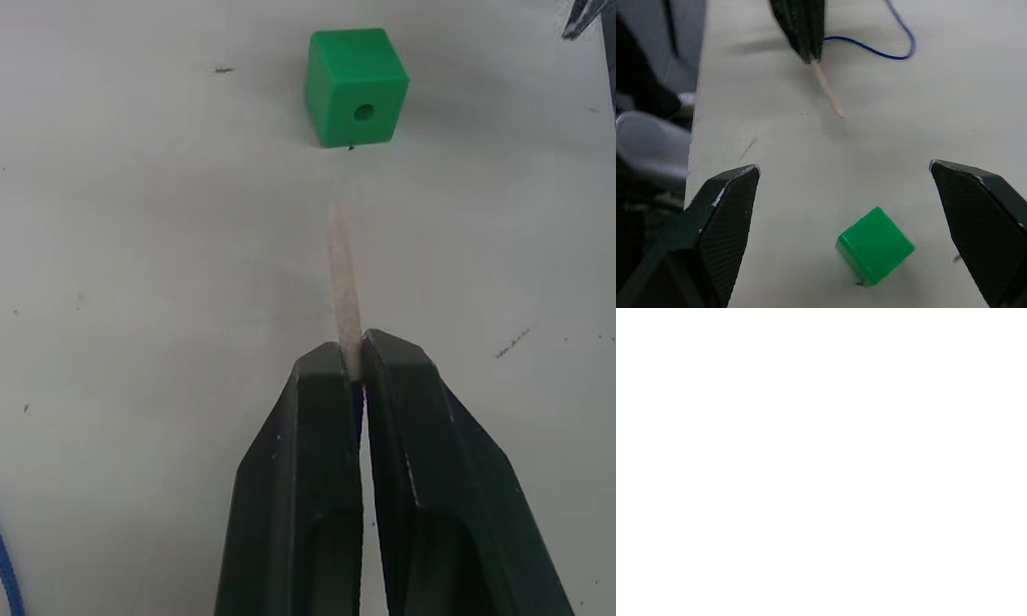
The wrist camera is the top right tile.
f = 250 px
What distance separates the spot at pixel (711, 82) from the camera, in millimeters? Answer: roughly 214 mm
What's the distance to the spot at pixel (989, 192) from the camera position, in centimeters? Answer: roughly 6.7 cm
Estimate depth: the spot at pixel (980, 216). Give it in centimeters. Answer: roughly 7.1 cm
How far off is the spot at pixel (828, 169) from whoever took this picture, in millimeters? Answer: roughly 171 mm
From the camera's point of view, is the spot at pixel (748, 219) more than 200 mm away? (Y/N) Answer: N
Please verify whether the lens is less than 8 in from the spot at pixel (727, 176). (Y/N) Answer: Y
